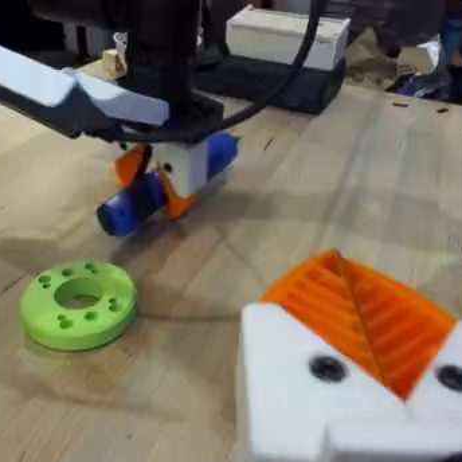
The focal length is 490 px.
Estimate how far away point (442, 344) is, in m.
0.123
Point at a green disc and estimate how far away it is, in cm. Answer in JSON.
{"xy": [78, 302], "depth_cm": 40.1}
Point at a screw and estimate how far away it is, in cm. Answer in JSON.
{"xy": [325, 367], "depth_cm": 11.3}
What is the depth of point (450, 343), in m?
0.122
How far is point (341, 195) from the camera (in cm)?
58.4
